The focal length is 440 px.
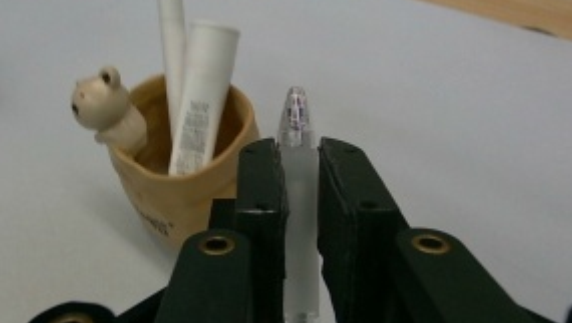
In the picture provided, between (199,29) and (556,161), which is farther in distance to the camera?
(556,161)

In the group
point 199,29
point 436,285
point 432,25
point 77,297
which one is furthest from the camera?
point 432,25

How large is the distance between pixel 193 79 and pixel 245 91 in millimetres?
130

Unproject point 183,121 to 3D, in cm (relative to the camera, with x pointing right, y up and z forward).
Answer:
(-4.9, 1.9, 20.5)

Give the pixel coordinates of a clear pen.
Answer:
[296,157]

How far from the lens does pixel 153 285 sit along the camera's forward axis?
234 millimetres

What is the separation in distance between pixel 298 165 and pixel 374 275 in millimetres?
29

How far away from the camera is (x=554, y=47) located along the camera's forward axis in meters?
0.332

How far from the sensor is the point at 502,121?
288mm

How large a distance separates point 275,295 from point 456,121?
24.5cm

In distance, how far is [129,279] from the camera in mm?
238

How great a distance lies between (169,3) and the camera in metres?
0.210

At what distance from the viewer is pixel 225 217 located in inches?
3.53

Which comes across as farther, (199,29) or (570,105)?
(570,105)

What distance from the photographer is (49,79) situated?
370 mm

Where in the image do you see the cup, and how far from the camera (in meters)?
(167, 177), 0.183 meters

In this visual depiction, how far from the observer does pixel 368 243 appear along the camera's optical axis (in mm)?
77

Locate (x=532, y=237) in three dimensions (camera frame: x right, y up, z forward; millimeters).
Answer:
(127, -39, 233)

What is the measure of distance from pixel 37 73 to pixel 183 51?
9.61 inches
